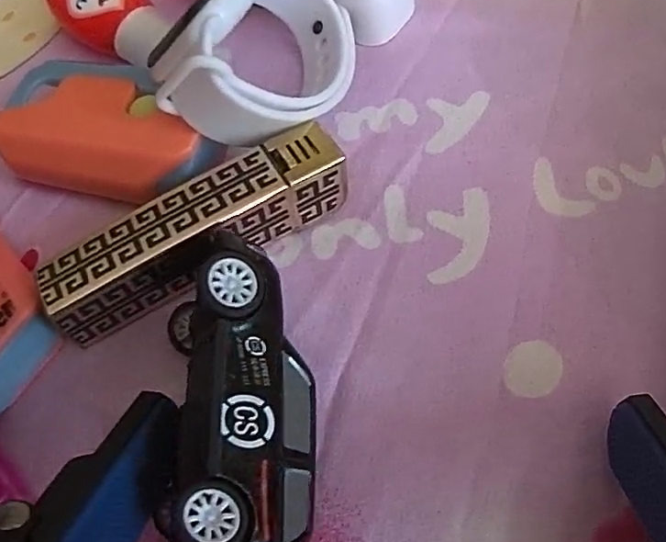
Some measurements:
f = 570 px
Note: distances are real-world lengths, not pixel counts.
Tell me how far it is between the point at (574,102) and the point at (439,367).
Close to 8.9 cm.

What is the distance between the camera and the point at (300,314)?
13.4 cm.

Estimate the distance that separates the point at (218,137) and the point at (300,314).
They're about 4.8 cm apart.

What distance is there between the point at (206,36) and the point at (402,278)?
Best guess: 7.3 cm.

What is the depth value of the point at (206,36)?
11.6 cm or so.

what is distance of the point at (439,367) to the camera
Around 12.6 cm.

what is distance of the point at (402,278) to the camera
Looks like 13.6 cm.

